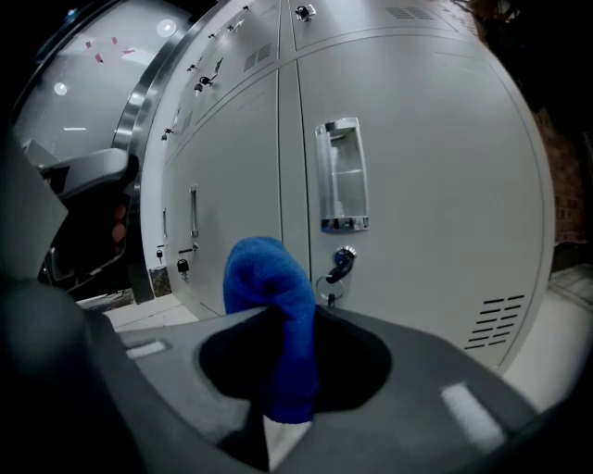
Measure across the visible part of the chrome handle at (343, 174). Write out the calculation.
Real span ≈ 4.3 cm
Edge pixels: (317, 177), (365, 173)
Span in the image = sqrt((365 - 317)^2 + (177 - 173)^2) = 48 px
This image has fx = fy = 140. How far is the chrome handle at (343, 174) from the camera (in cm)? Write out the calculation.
Depth = focal length * real span / span in the image = 140 * 4.3 / 48 = 12.5 cm
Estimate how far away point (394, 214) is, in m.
0.100
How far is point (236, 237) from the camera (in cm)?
18.8
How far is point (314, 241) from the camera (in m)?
0.135
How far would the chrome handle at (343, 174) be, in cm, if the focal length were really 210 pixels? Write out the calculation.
Depth = focal length * real span / span in the image = 210 * 4.3 / 48 = 18.8 cm
